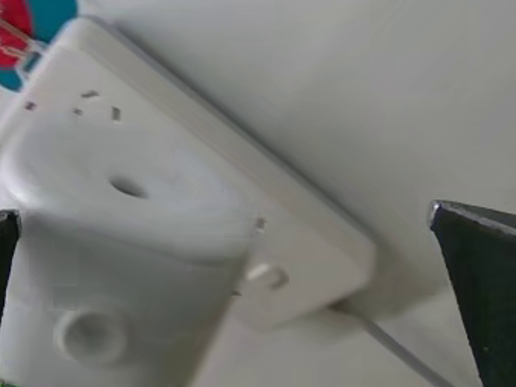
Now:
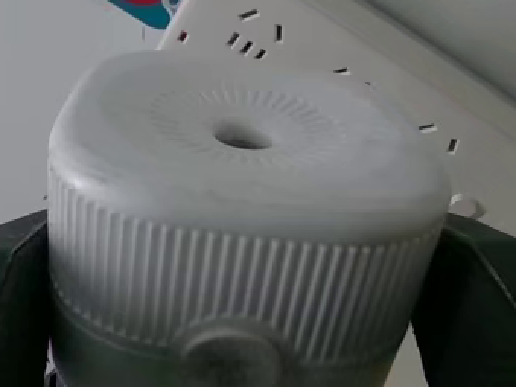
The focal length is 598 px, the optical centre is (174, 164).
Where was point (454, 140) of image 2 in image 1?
[263, 220]
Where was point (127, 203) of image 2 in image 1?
moved
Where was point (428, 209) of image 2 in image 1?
moved
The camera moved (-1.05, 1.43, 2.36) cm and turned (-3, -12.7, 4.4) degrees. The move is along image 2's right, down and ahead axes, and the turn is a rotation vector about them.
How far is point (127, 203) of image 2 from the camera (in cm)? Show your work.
Match in image 1: it moved, so can't triangulate
Estimated depth ~ 6.8 cm
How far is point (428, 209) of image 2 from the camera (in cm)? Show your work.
Match in image 1: it moved, so can't triangulate
Estimated depth ~ 7.3 cm
